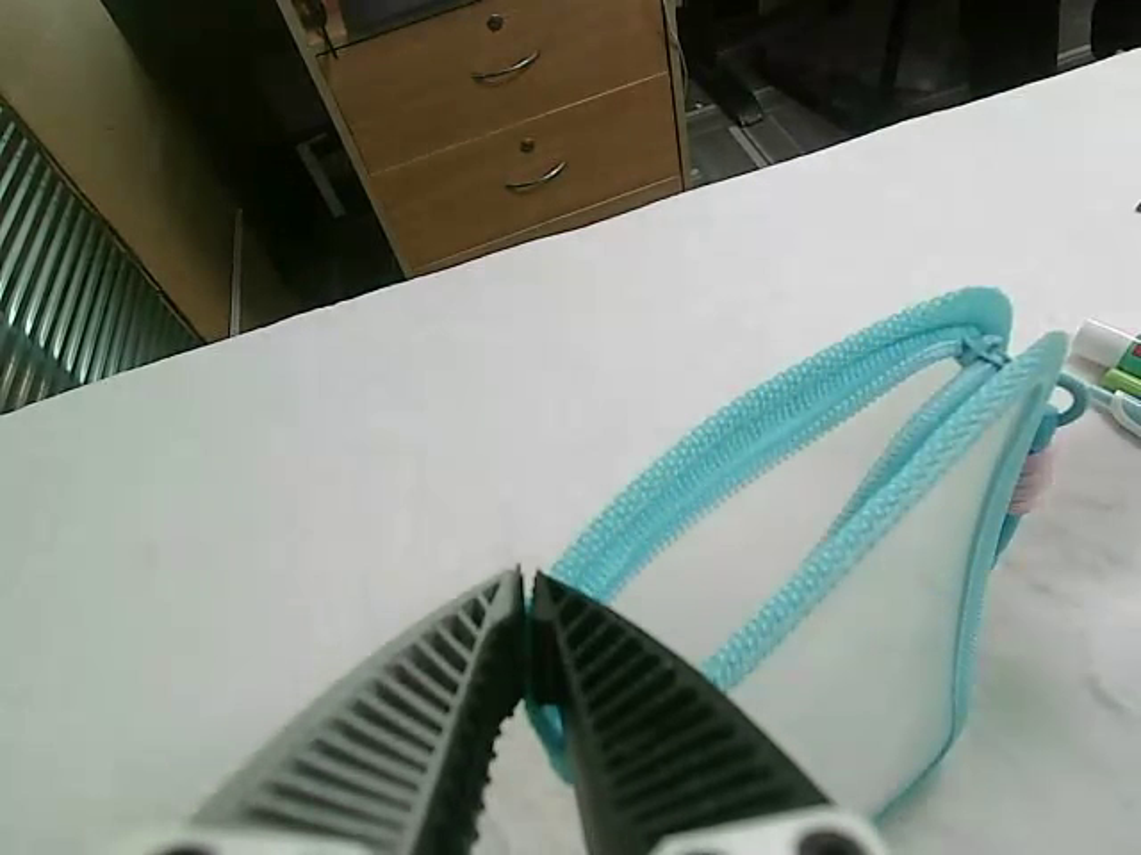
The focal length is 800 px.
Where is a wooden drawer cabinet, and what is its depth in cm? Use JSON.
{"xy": [448, 138], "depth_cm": 156.8}
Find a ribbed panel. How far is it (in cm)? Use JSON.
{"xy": [72, 287], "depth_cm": 119.8}
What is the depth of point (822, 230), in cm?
57.6
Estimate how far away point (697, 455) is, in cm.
15.1
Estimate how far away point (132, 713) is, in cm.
45.2
